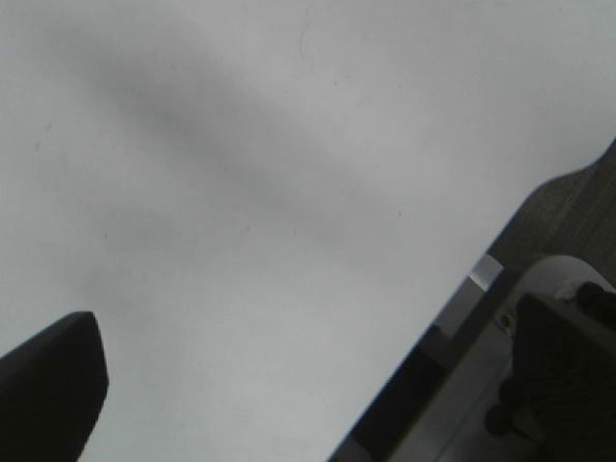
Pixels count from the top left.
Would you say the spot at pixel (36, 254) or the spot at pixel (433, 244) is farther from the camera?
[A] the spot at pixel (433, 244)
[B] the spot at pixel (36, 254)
[A] the spot at pixel (433, 244)
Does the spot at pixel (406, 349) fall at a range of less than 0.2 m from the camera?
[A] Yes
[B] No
[B] No
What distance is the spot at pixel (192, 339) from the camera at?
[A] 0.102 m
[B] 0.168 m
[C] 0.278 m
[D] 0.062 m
[C] 0.278 m
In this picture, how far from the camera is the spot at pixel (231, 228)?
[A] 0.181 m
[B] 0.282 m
[B] 0.282 m
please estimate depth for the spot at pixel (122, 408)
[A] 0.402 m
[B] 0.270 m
[B] 0.270 m
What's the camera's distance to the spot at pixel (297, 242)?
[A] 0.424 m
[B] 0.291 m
[B] 0.291 m
